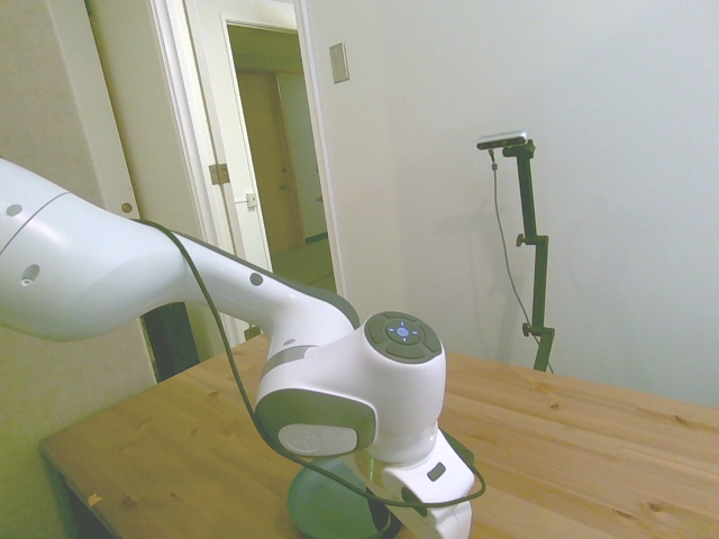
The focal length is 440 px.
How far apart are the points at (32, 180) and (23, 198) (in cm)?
2.2
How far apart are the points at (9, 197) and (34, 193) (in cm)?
1.5
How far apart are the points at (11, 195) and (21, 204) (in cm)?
0.9
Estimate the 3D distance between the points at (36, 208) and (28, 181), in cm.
2.7
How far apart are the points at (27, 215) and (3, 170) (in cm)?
4.2
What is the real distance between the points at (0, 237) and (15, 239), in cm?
1.0
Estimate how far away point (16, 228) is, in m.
0.295
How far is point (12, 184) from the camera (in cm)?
30.6
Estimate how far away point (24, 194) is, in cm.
30.6
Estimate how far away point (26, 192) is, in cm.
30.8
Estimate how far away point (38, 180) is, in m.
0.325
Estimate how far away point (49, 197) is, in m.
0.318
